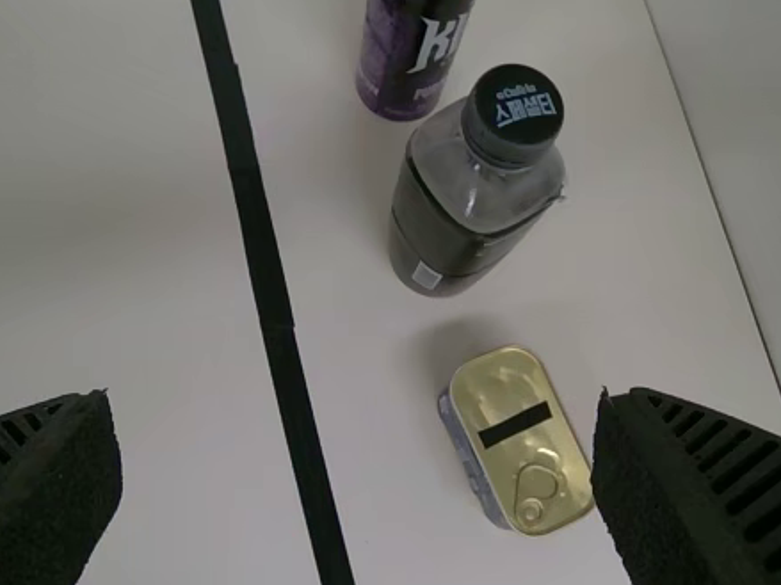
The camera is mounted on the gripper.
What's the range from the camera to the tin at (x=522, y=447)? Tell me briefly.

The tin at (x=522, y=447) is at a depth of 37.7 cm.

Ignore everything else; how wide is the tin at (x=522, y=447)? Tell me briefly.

Edge to edge, the tin at (x=522, y=447) spans 6.2 cm.

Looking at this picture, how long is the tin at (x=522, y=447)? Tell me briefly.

The real-world length of the tin at (x=522, y=447) comes to approximately 10.1 cm.

